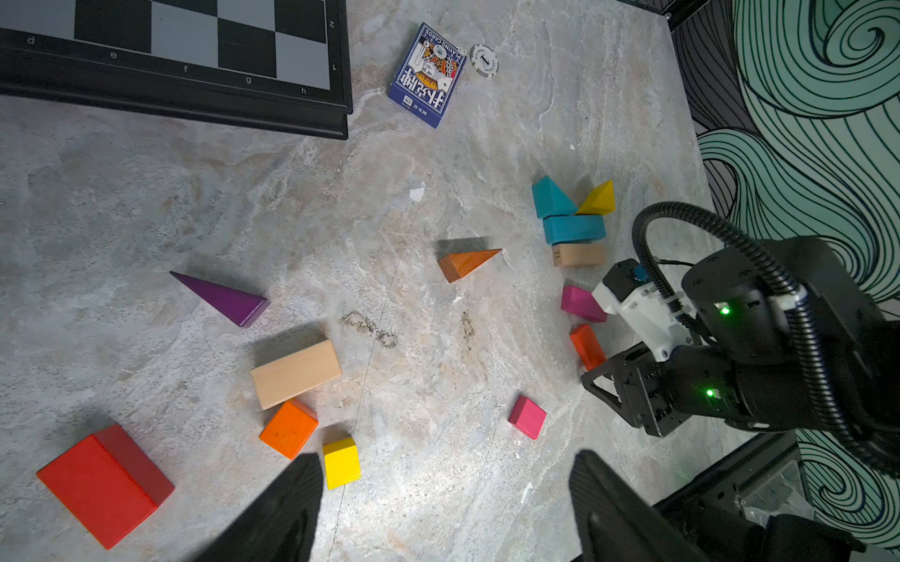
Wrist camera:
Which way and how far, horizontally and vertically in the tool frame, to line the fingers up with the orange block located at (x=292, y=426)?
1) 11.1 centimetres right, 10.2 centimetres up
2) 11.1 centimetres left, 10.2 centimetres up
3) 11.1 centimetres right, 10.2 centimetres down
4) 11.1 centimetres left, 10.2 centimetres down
4
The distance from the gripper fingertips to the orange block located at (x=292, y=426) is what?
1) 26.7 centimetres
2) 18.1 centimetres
2
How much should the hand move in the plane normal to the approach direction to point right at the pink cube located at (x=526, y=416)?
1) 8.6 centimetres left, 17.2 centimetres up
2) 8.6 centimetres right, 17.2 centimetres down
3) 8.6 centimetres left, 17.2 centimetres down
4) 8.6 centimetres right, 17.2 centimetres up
2
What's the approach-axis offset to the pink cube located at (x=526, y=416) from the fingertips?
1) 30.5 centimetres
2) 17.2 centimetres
2
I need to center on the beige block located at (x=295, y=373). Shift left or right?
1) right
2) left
2
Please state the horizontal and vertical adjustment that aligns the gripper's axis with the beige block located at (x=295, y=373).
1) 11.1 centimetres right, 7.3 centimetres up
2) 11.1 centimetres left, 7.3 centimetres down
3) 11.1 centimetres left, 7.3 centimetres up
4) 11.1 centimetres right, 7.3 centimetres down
2
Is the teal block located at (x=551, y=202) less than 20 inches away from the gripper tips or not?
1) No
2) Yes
2
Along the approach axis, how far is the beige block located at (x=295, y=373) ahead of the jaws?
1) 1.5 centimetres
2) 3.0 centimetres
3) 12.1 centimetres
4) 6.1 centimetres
3
